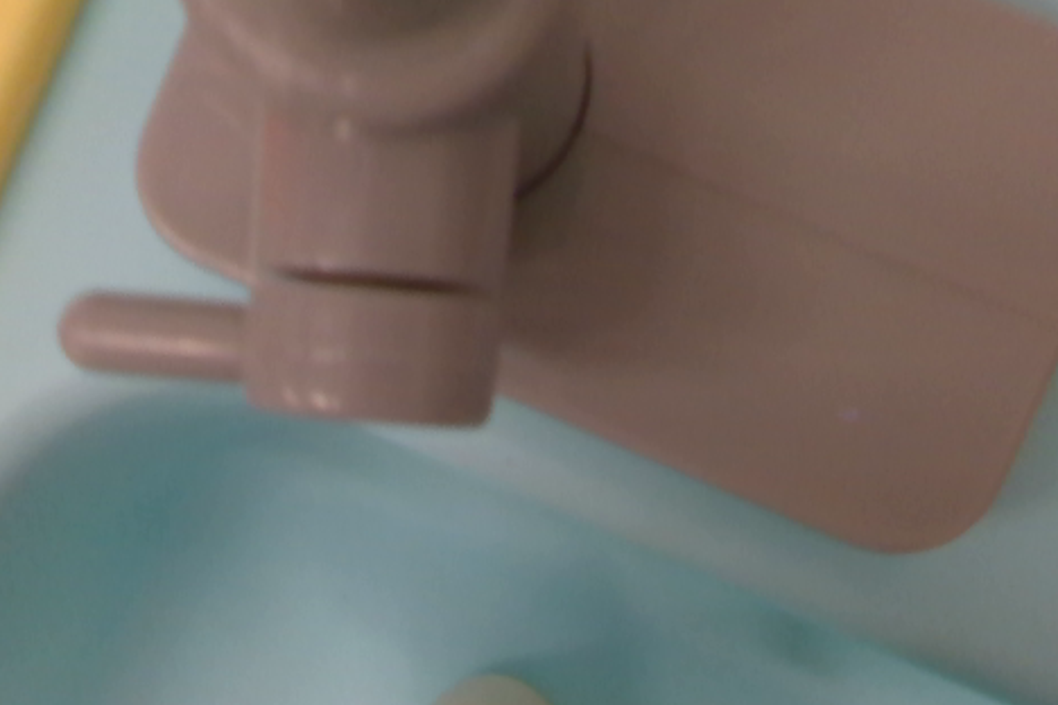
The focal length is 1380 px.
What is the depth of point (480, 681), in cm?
19.7
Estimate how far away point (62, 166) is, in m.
0.140
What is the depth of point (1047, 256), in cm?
12.1
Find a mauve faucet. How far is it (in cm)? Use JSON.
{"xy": [380, 71], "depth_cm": 8.3}
